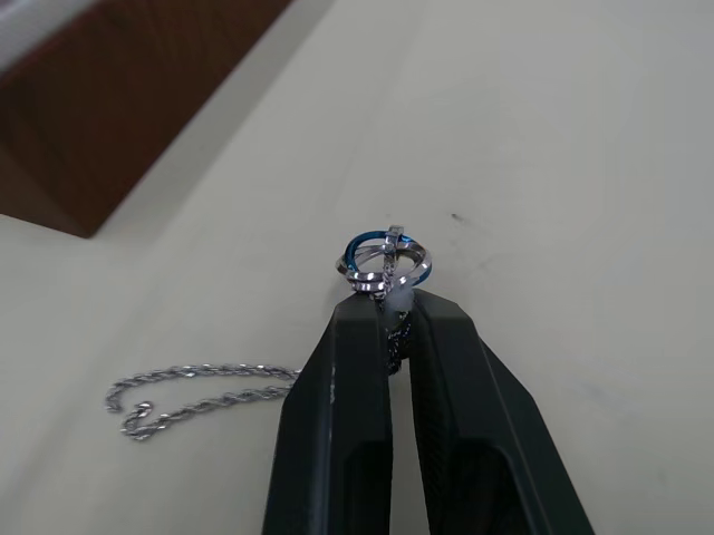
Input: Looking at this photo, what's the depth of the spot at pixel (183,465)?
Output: 0.097 m
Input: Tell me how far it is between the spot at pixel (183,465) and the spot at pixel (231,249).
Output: 0.062 m
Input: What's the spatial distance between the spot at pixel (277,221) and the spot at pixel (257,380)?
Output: 0.053 m
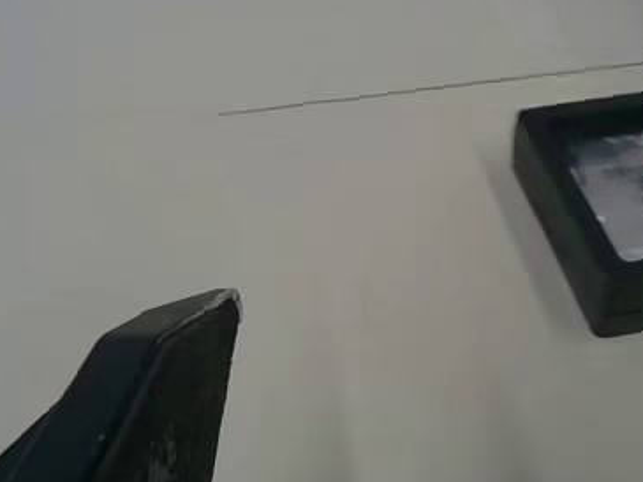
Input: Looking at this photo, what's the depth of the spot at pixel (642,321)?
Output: 0.159 m
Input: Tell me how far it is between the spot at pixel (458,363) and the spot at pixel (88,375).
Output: 0.111 m
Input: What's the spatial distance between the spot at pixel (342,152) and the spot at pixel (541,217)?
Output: 0.070 m
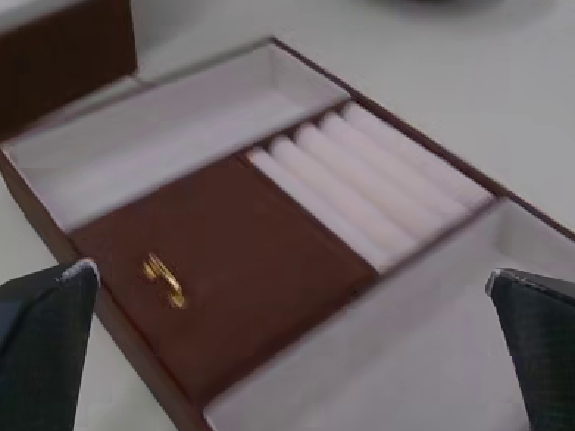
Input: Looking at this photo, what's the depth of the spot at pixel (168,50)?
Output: 0.340 m
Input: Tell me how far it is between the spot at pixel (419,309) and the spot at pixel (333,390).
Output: 0.051 m
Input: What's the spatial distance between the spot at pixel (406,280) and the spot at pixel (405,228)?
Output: 0.020 m
